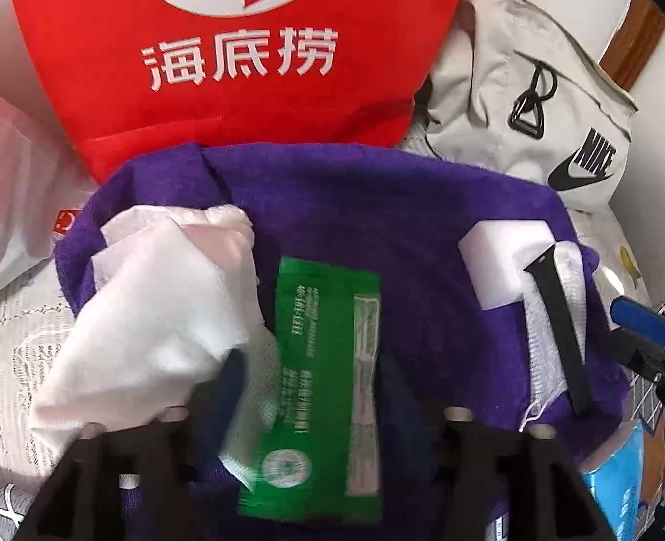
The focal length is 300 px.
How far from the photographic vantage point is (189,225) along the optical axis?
0.13 meters

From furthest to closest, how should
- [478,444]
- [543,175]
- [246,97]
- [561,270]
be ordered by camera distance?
[543,175] → [561,270] → [246,97] → [478,444]

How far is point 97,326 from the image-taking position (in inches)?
2.87

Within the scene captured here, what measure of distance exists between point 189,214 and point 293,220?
62mm

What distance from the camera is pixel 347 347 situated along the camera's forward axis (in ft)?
0.46

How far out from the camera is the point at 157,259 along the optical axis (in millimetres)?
89

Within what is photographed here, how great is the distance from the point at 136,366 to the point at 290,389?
6.7 cm

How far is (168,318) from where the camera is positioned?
0.09m

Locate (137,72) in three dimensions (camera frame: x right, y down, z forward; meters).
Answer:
(-0.094, -0.100, 0.102)

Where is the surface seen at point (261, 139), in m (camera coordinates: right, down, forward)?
(-0.042, -0.079, 0.167)

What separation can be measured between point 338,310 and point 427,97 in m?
0.19

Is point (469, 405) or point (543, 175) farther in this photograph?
point (543, 175)

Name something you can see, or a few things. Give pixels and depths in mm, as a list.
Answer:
- green packet (320, 395): 125 mm

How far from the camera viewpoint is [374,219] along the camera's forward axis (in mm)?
188

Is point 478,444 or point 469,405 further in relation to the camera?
point 469,405

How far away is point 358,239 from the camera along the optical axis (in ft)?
0.59

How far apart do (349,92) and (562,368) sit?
22.3 centimetres

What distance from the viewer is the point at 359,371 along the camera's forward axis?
0.13 m
